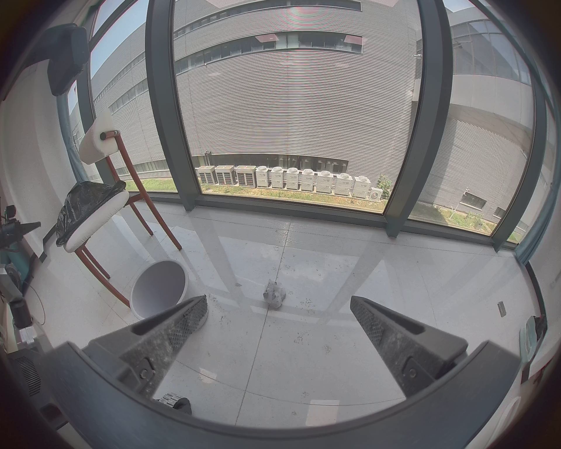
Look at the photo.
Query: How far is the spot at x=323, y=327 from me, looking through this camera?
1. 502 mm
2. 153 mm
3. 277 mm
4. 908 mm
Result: 1.
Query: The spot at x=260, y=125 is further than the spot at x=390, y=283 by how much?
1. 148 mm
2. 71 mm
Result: 1.
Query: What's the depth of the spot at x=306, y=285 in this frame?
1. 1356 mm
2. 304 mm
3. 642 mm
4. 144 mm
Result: 3.
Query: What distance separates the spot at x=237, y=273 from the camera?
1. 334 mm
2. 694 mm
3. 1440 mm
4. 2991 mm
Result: 2.
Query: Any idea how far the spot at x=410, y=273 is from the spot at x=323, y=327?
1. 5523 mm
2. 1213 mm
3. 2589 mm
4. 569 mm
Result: 4.
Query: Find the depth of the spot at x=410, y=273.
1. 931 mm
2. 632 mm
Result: 2.
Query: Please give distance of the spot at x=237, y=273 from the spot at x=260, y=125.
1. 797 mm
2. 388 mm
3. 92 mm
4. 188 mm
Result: 1.
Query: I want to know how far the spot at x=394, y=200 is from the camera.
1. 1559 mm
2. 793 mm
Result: 2.
